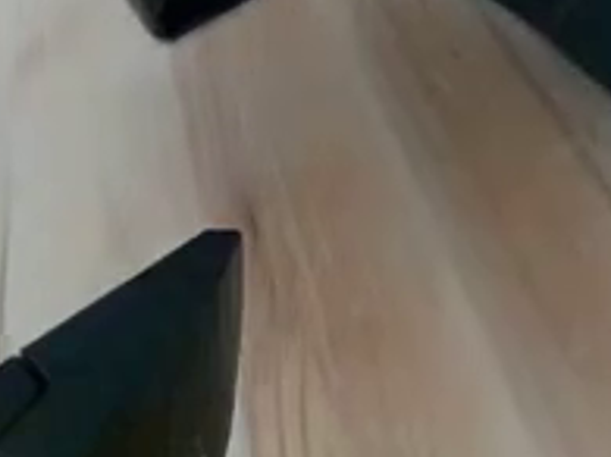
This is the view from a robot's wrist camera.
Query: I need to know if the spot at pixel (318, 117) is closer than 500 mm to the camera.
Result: Yes
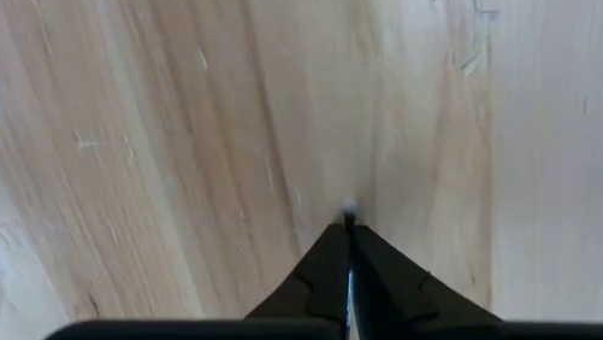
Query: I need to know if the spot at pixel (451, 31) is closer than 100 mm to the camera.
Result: Yes
